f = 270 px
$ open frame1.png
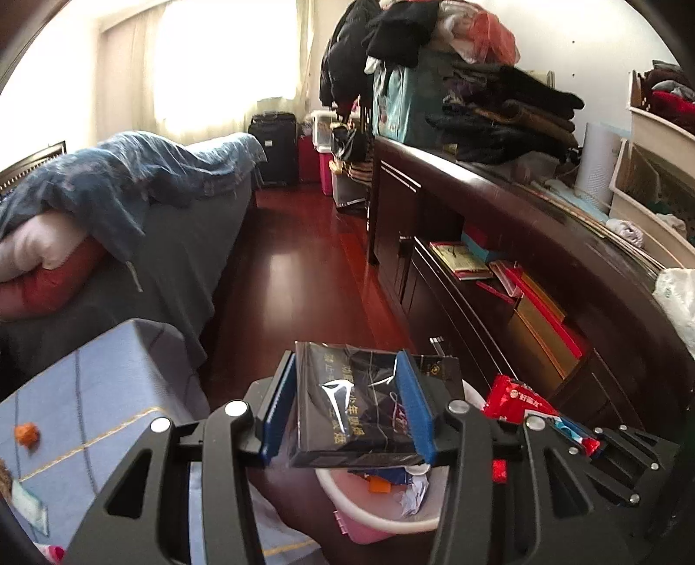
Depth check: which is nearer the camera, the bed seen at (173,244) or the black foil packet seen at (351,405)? black foil packet
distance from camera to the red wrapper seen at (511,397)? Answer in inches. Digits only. 6.4
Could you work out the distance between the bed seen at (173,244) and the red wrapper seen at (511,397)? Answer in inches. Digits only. 27.4
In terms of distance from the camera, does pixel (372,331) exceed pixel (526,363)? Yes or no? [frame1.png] Yes.
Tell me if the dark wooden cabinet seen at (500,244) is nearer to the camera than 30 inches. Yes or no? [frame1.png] Yes.
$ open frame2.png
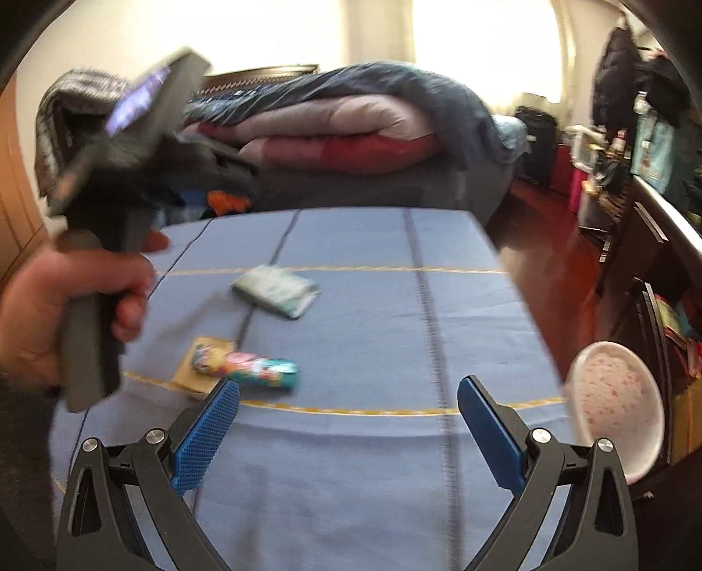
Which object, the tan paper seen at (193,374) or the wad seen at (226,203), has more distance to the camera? wad
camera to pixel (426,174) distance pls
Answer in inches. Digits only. 17.7
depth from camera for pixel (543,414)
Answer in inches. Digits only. 5.8
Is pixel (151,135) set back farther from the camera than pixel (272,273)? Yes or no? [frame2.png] No.
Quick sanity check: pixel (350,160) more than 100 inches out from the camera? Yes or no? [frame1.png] No.
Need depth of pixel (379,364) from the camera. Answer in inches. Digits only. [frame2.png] 7.7
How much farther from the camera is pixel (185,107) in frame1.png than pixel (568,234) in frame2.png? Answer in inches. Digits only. 23.8
